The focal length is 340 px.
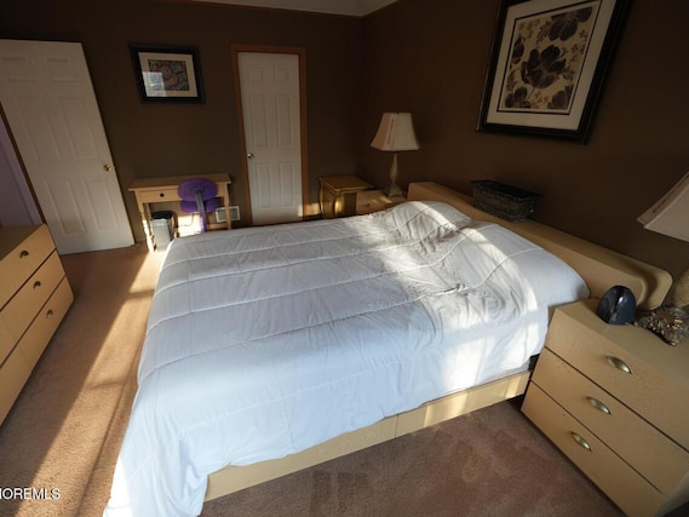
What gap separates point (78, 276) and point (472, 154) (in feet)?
11.4

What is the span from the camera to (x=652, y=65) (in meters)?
1.49

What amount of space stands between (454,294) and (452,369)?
1.14 ft

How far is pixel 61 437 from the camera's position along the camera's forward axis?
1598 millimetres

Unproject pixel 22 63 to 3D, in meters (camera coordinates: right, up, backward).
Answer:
(-2.72, 1.64, -2.74)

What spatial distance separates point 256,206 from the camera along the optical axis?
13.5 feet

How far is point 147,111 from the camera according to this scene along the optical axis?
3.27 metres

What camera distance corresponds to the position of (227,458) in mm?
1198

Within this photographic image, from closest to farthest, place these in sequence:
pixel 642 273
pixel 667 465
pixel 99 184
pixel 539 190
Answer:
pixel 667 465 < pixel 642 273 < pixel 539 190 < pixel 99 184

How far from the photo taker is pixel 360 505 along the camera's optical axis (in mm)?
1400

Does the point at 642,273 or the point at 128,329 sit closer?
the point at 642,273

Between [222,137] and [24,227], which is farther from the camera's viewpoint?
[222,137]

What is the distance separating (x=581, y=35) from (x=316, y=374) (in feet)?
6.58

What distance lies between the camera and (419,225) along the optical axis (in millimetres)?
2228

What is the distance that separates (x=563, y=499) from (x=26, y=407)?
2635 mm

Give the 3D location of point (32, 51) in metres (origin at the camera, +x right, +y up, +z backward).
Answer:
(-2.62, 1.74, -2.73)

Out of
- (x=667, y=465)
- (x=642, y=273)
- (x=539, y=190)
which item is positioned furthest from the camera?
(x=539, y=190)

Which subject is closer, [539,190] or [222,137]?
[539,190]

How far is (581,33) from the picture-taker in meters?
1.69

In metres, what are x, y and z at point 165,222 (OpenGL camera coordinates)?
(-1.83, 0.37, -3.39)

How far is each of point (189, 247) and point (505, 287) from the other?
176cm

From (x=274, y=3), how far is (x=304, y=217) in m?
2.26

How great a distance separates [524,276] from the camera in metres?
1.61
